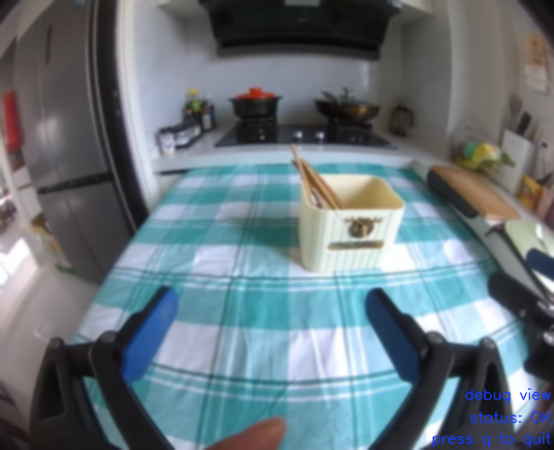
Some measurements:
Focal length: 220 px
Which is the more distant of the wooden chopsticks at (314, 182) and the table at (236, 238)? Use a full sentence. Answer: Measured from the camera, the farther of the wooden chopsticks at (314, 182) and the table at (236, 238) is the table.
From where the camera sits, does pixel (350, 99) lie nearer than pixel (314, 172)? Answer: no
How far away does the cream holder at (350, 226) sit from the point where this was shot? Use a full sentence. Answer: In camera coordinates, the cream holder at (350, 226) has a depth of 31.6 cm.
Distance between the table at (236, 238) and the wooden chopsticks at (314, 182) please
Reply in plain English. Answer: Straight-line distance, the table at (236, 238) to the wooden chopsticks at (314, 182): 19.2 cm.
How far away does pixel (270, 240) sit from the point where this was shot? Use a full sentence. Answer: The z-distance from the camera to pixel (270, 240) is 44.6 cm.
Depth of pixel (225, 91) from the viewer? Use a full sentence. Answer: Pixel (225, 91) appears at a camera distance of 110.0 cm.
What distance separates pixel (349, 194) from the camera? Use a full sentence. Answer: As far as I can tell, pixel (349, 194) is 42.1 cm from the camera.
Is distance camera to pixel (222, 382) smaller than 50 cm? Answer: yes
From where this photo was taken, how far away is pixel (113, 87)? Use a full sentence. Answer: The z-distance from the camera to pixel (113, 87) is 51.2 cm.
